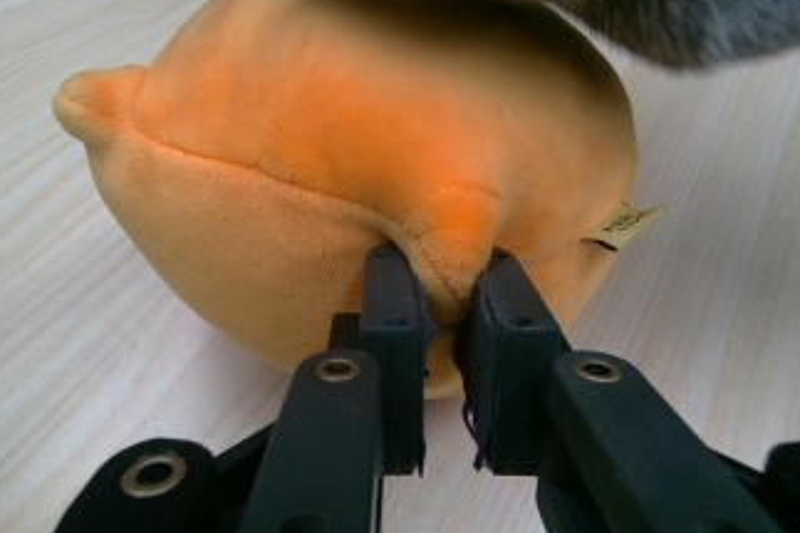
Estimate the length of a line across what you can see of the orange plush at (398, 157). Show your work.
Physical size ≈ 10.0 cm
Edges: (173, 286), (591, 48)
Size in pixels = sqrt((591 - 173)^2 + (286 - 48)^2) = 481 px
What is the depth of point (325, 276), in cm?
10.0
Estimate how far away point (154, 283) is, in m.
0.186
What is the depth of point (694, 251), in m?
0.207
